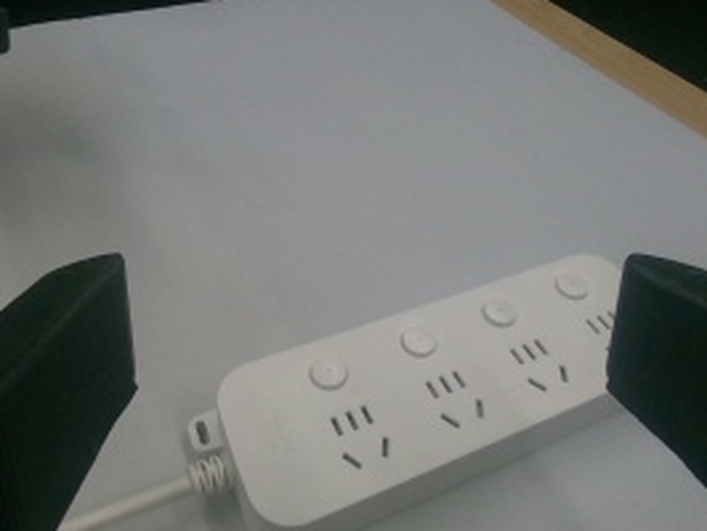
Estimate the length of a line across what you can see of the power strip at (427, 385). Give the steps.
Actual size ≈ 7.1 cm
Edges: (404, 315), (460, 481)
Apparent size = √((460 - 404)² + (481 - 315)²) = 175 px
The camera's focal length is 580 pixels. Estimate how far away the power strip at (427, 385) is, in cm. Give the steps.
Depth = focal length × actual size / apparent size = 580 × 7.1 / 175 = 23.5 cm
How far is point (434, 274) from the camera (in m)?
0.32
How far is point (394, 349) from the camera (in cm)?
24.6
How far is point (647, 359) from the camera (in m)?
0.09
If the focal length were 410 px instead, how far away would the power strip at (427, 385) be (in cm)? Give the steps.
Depth = focal length × actual size / apparent size = 410 × 7.1 / 175 = 16.6 cm
